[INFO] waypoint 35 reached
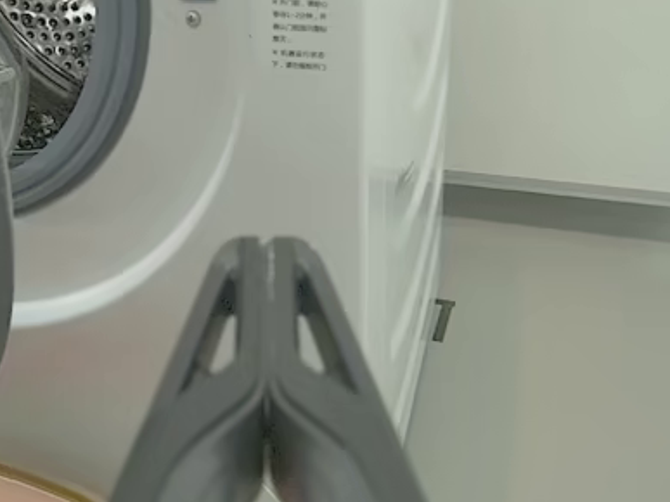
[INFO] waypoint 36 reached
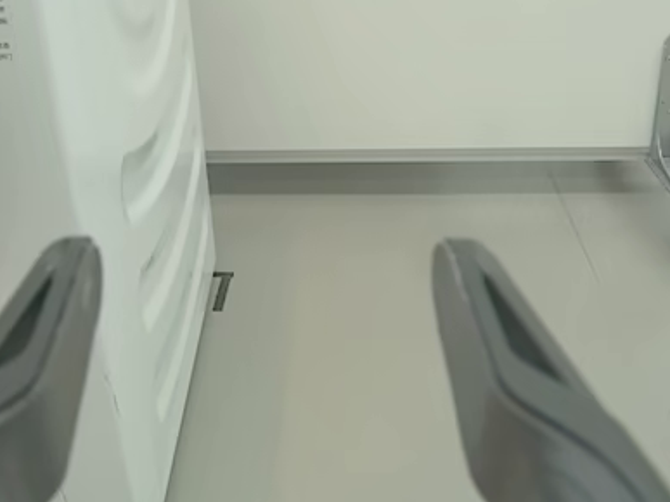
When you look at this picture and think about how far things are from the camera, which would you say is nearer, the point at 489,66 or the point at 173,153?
point at 173,153
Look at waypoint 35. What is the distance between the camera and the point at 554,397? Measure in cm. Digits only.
87
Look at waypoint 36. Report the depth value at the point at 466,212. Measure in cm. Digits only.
116
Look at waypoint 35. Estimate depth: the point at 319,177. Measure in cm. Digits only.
46
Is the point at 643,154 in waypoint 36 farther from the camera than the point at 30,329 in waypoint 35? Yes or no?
yes
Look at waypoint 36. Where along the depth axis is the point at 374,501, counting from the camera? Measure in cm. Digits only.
73
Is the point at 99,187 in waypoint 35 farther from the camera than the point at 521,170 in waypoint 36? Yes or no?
no
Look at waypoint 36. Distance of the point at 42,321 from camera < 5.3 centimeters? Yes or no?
no
